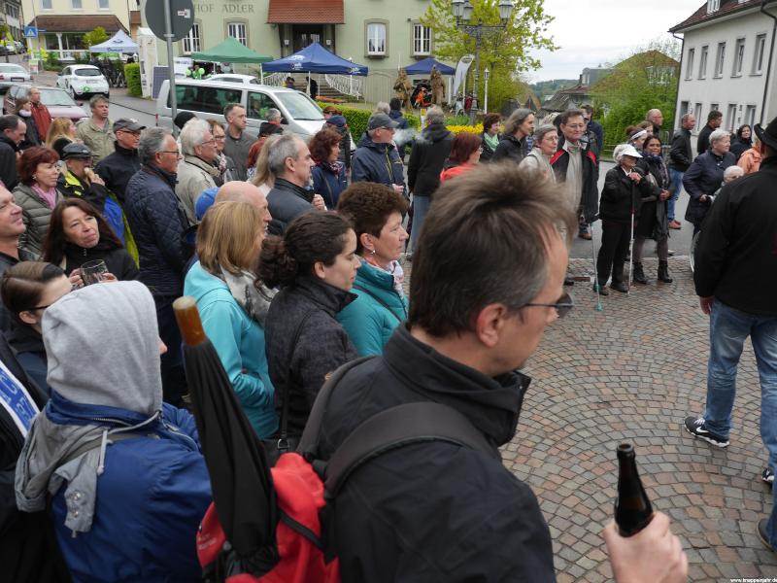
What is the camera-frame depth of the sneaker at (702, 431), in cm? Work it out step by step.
Edges: (685, 417), (725, 448)
Actual size across the view ≈ 30.6 cm
Apparent size = √((725 - 685)² + (448 - 417)²) = 51 px
Focal length ≈ 630 px
Distance = focal length × actual size / apparent size = 630 × 30.6 / 51 = 378.0 cm
